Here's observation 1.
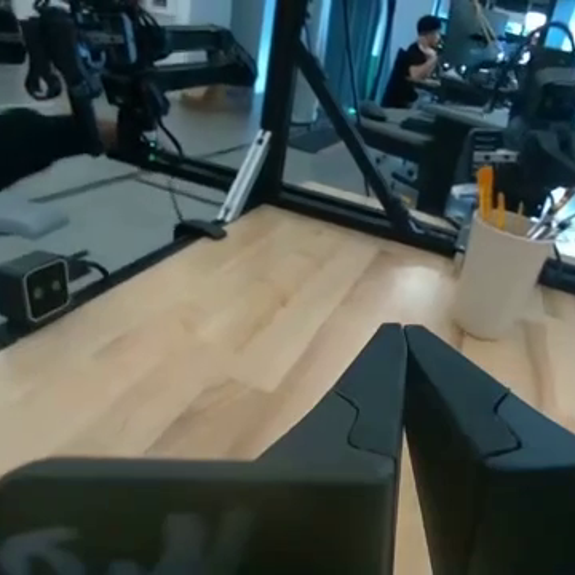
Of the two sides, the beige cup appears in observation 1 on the right.
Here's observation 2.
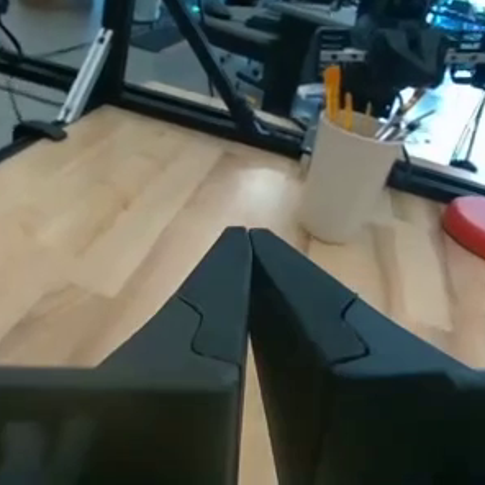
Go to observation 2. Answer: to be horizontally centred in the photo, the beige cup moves left.
